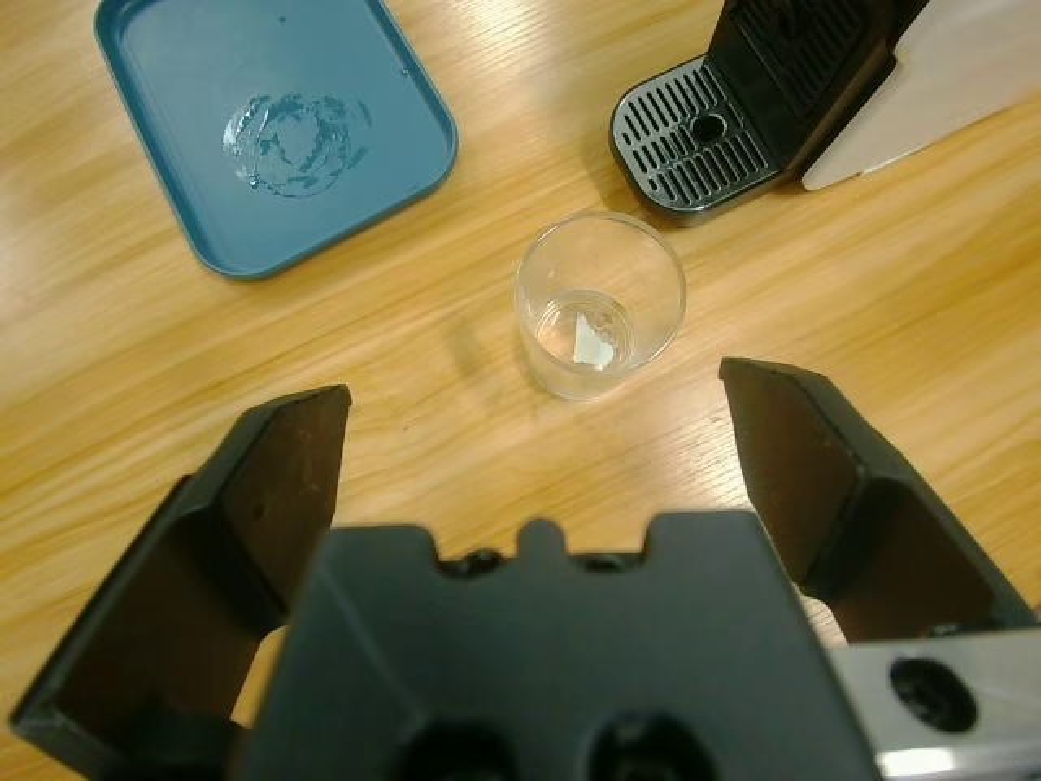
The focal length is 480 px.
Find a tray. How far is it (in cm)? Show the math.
Pixel: (295, 122)
Edges: (149, 155), (400, 34)
Size in pixels = sqrt((400 - 149)**2 + (155 - 34)**2) = 279 px
True size ~ 17.0 cm
Depth = focal length * true size / size in pixels = 480 * 17.0 / 279 = 29.2 cm
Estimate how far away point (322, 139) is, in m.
0.295
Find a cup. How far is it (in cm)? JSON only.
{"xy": [602, 285], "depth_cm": 27.9}
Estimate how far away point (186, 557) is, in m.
0.071
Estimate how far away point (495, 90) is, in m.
0.301
